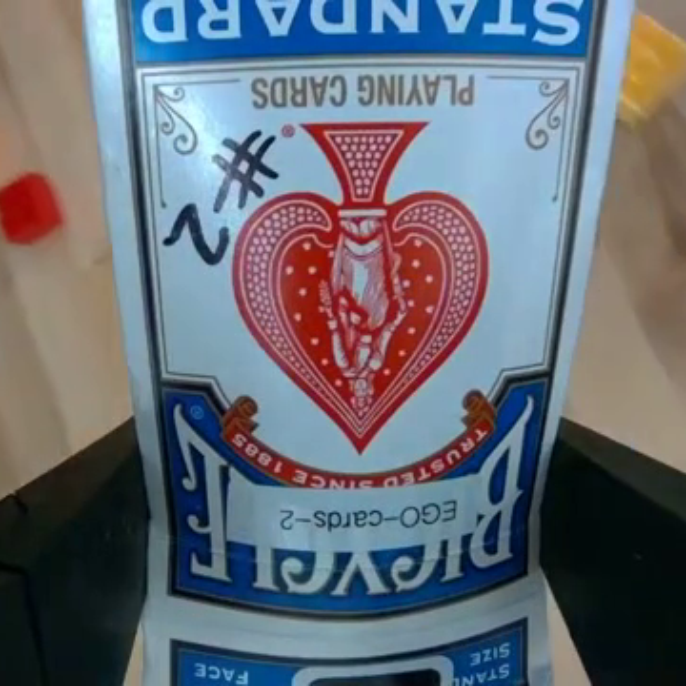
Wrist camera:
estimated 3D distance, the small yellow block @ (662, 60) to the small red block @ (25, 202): 33 centimetres
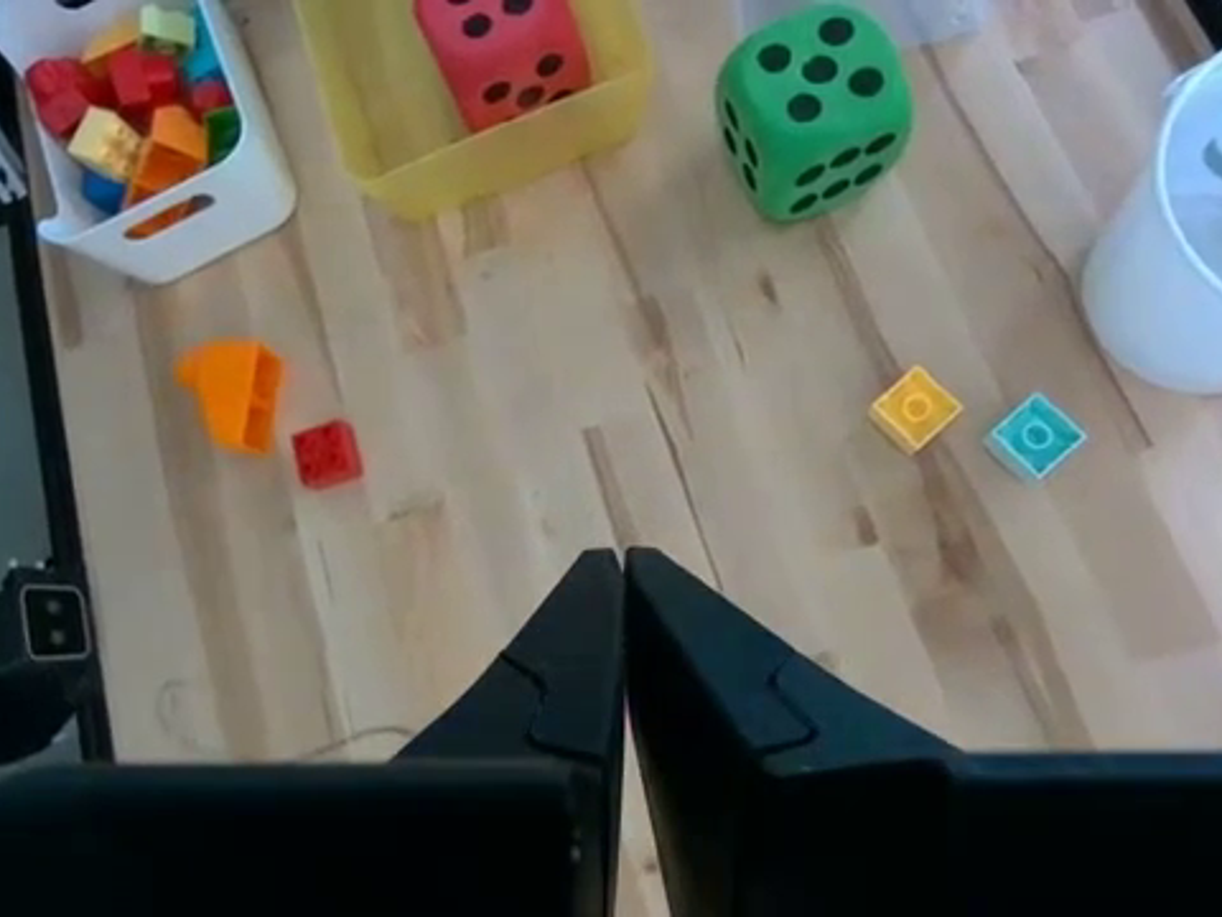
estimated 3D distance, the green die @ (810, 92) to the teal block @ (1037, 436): 21 centimetres
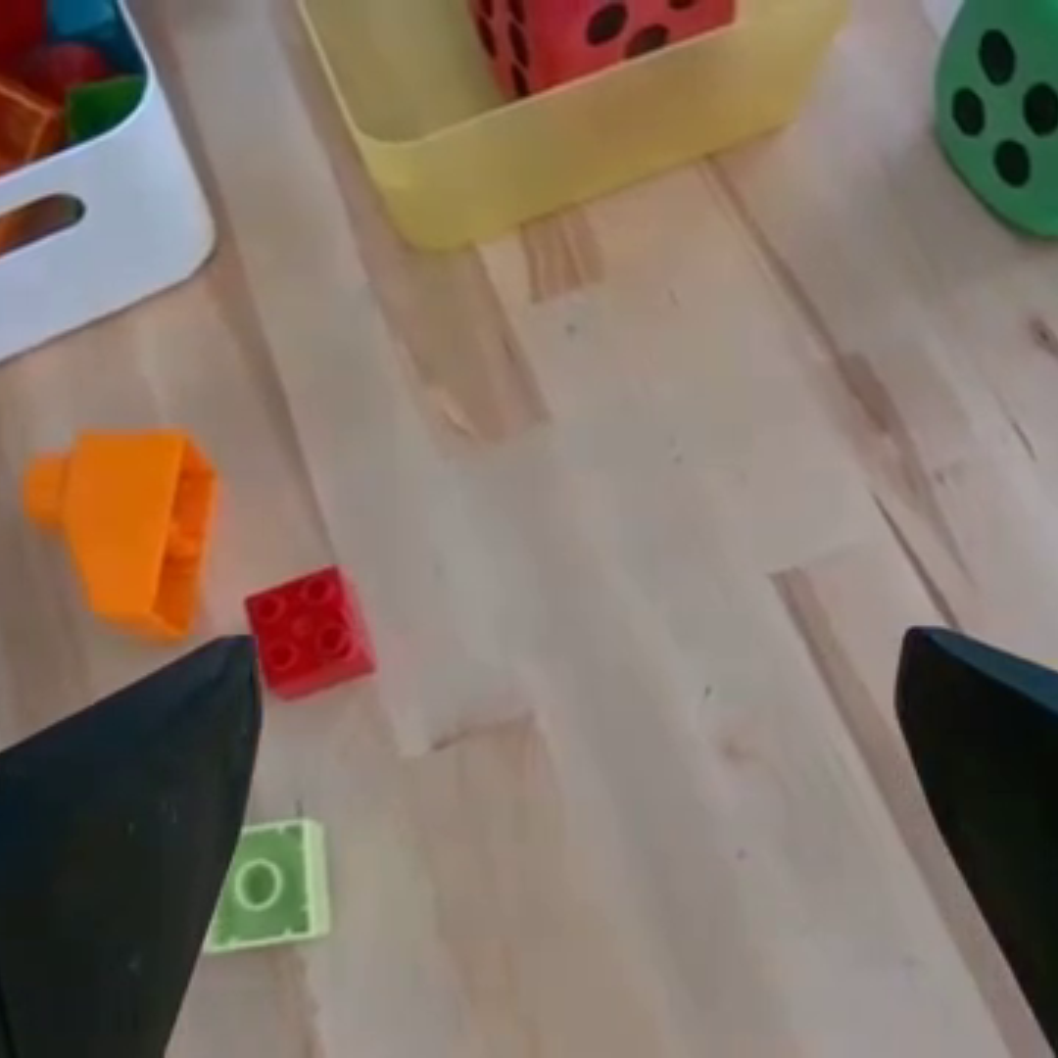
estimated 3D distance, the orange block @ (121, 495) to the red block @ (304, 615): 7 centimetres
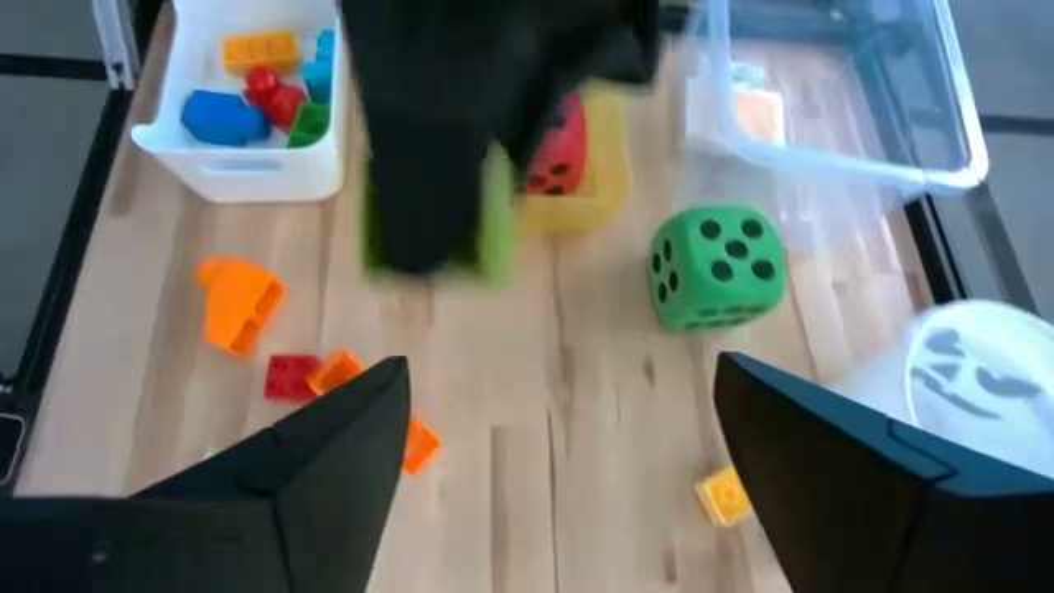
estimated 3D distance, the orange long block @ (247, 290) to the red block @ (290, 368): 6 centimetres
